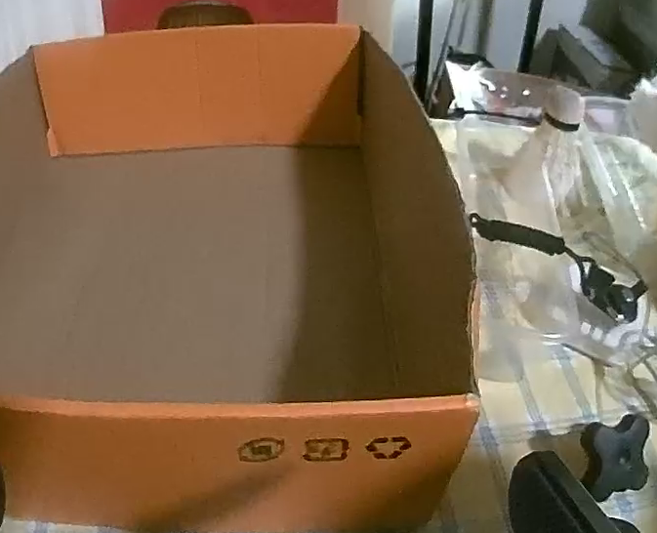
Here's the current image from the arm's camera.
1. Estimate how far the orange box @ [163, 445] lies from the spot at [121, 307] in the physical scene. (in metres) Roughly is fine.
0.16 metres
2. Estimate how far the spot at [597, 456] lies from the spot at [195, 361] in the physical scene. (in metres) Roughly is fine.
0.20 metres
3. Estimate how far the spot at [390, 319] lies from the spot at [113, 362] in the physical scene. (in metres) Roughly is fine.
0.14 metres
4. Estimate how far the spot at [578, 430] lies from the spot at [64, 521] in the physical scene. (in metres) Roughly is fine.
0.25 metres
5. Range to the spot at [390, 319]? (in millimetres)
315 millimetres
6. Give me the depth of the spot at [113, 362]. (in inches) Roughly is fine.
11 inches
